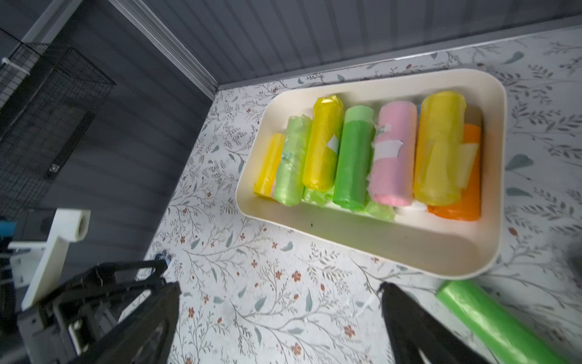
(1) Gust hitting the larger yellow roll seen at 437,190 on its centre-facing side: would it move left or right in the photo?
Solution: right
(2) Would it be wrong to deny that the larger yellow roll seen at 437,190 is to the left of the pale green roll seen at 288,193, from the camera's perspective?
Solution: no
